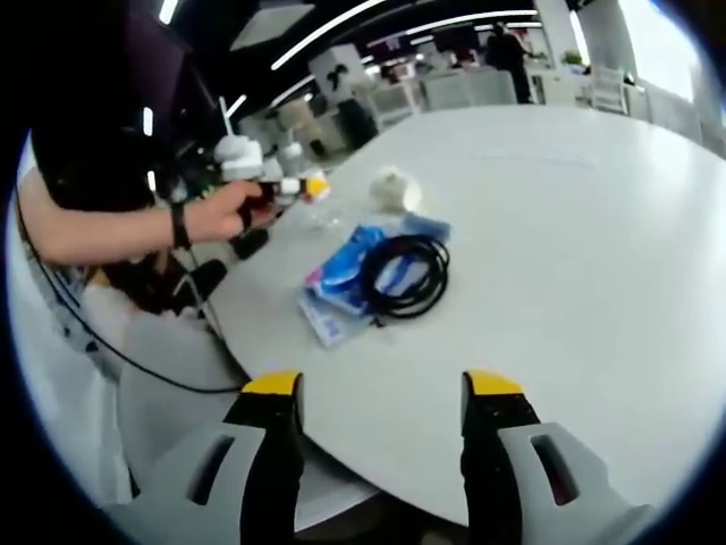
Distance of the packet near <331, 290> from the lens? About 27.4 centimeters from the camera.
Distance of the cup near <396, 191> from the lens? About 36.4 centimeters from the camera.
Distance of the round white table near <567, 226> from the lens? About 23.8 centimeters from the camera.
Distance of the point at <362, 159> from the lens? About 70.8 centimeters from the camera.
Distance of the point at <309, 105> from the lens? About 362.9 centimeters from the camera.
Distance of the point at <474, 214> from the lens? About 32.5 centimeters from the camera.
